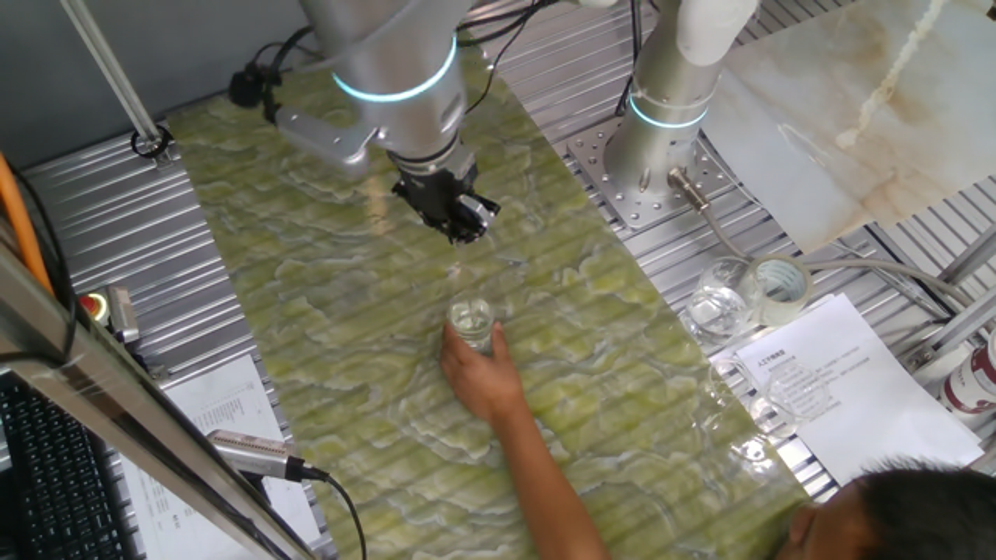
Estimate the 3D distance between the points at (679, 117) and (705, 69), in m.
0.095
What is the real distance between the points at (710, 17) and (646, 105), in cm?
19.3
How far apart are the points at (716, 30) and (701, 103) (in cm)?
15.2
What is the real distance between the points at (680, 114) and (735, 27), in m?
0.160
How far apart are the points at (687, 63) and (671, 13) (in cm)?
8.2
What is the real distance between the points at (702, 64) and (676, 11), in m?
0.104
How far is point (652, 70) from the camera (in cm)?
104.7
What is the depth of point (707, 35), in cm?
95.4
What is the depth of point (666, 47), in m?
1.000
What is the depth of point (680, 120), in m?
1.104
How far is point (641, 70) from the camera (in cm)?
107.1
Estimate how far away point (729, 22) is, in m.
0.948
